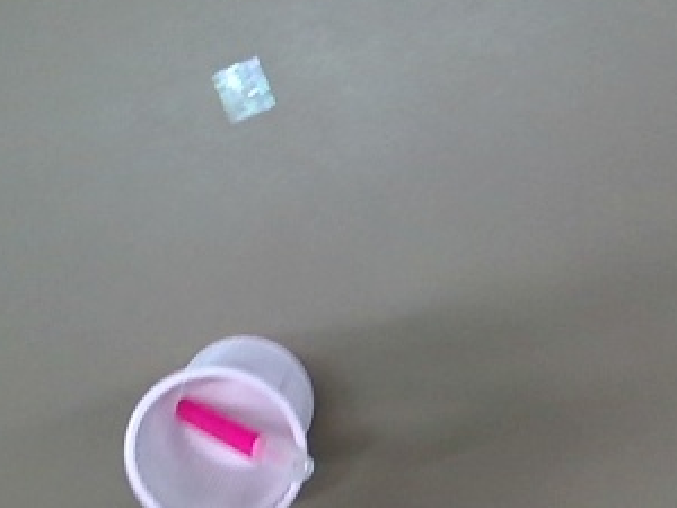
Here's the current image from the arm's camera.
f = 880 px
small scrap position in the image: 242,89
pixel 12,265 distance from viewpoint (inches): 20.9
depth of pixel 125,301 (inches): 20.9
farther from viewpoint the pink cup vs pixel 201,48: pixel 201,48
